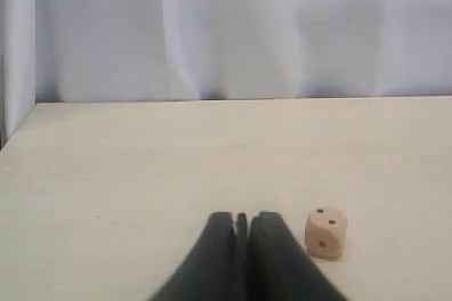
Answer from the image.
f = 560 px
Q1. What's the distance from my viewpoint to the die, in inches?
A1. 17

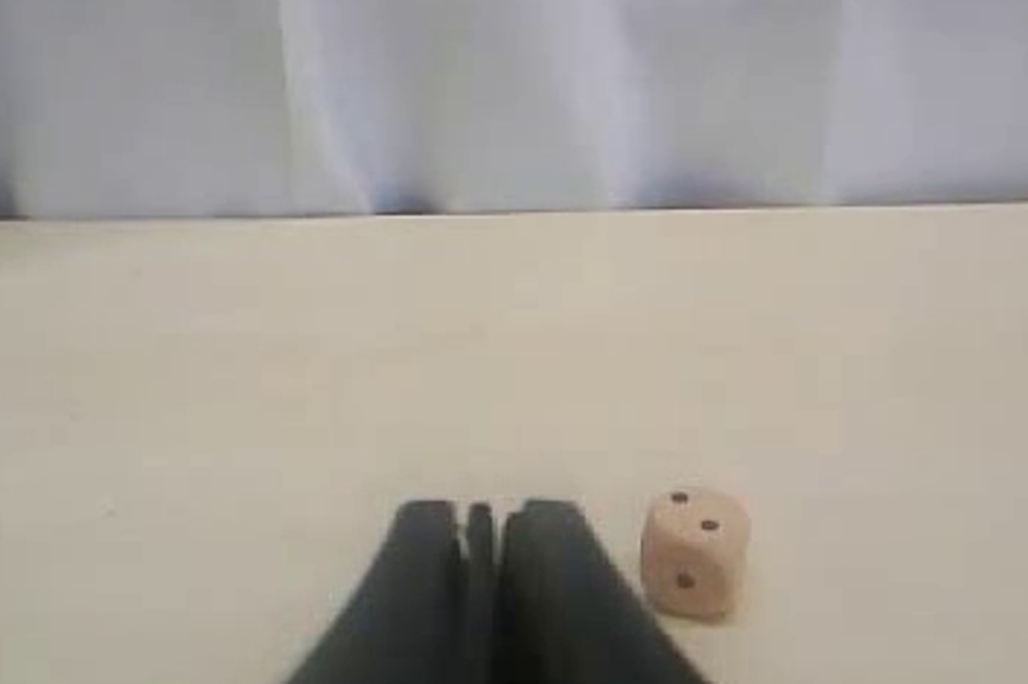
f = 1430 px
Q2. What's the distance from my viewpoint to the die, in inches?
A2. 17

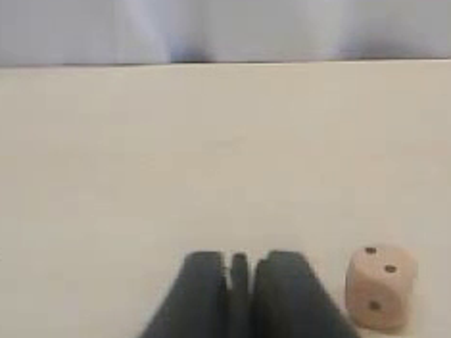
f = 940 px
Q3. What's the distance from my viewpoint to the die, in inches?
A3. 17

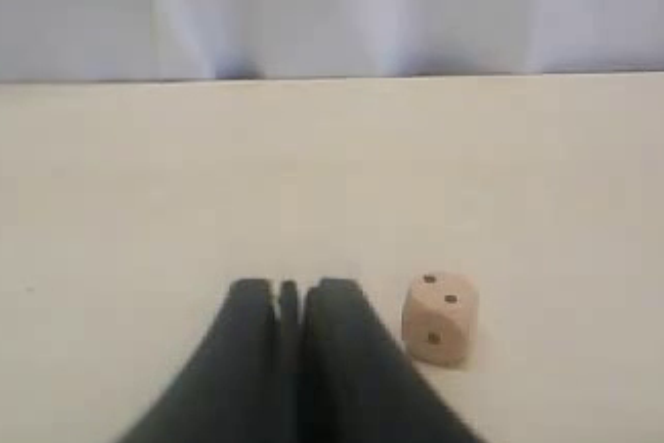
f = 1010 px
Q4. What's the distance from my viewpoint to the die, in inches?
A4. 17

